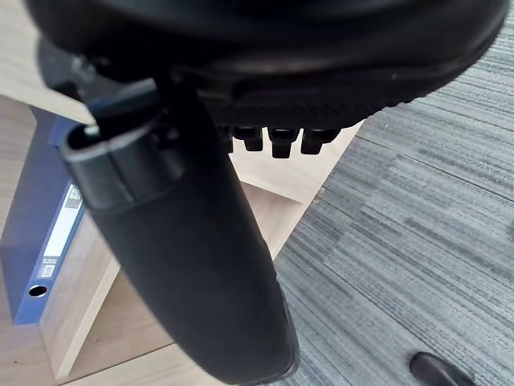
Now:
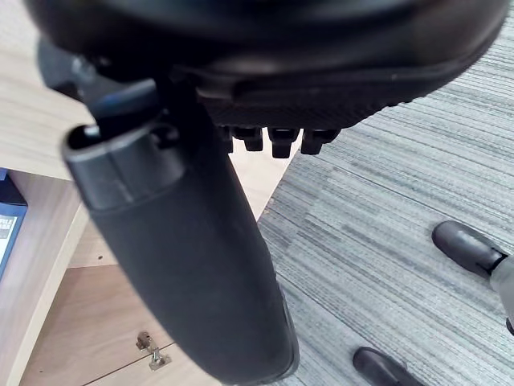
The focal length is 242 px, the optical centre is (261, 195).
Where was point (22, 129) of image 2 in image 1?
hidden
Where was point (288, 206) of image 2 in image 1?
[341, 196]
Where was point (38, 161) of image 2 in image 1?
hidden
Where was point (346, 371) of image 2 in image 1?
[400, 375]
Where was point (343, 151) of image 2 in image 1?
[409, 137]
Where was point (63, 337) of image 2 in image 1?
[118, 309]
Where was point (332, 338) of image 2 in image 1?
[386, 339]
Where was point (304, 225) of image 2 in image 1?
[359, 217]
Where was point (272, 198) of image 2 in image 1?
[323, 187]
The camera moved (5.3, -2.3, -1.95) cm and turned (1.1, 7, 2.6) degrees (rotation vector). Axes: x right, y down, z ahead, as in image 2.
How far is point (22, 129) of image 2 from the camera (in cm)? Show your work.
Same point in image 1: hidden, so can't triangulate
Estimated depth: about 20.3 cm
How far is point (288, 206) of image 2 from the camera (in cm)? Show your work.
Same point in image 1: (341, 196)
Lens distortion: small
Corrected for the turn = (341, 196) rotated by (-1.1, -7, -2.6) degrees = (309, 198)
Parallax in x = 309 - 288 = 21 px
Pixels from centre = 309 - 261 = 48 px
Depth = (focal length * move right - pixels from centre * move ahead) / parallax = (242 * 5.3 - 48 * (-1.95)) / 21 = (1282.6 - (-93.6)) / 21 = 1376.2 / 21 = 65.5 cm
